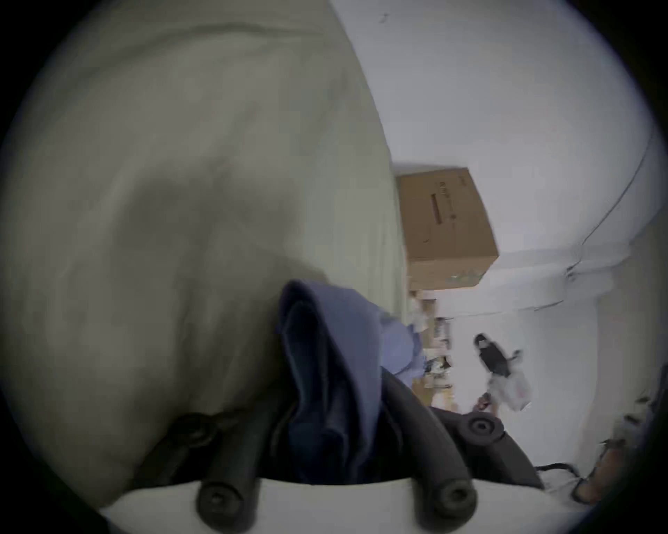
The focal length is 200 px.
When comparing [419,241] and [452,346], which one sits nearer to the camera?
[419,241]

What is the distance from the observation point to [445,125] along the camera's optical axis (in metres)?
0.718

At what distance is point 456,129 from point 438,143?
0.437 ft

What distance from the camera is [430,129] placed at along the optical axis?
2.500 ft

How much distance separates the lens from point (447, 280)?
1010mm

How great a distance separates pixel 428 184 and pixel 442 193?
4.41 inches

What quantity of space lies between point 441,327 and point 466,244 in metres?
2.247

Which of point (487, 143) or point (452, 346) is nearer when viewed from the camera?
point (487, 143)

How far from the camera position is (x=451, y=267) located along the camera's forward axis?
0.855 meters

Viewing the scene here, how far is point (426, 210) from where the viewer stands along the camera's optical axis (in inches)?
39.03

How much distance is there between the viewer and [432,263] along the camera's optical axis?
0.878 metres

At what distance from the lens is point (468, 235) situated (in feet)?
2.792

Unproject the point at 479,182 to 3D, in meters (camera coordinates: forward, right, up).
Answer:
(1.004, 0.961, 0.567)

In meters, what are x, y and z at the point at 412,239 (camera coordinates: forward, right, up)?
(0.962, 0.402, 0.148)

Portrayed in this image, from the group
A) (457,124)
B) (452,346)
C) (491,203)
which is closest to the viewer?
(457,124)

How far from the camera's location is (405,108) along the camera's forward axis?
686 mm

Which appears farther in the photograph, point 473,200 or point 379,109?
point 473,200

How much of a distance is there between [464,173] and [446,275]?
66.7 centimetres

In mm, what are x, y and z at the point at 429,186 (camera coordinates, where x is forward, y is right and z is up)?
(1045, 573, 496)

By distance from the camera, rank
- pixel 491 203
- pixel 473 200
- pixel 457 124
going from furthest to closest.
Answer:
pixel 491 203, pixel 473 200, pixel 457 124

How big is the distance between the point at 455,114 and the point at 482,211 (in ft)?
1.740

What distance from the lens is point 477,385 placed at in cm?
204.0

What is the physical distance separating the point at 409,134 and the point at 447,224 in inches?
20.21
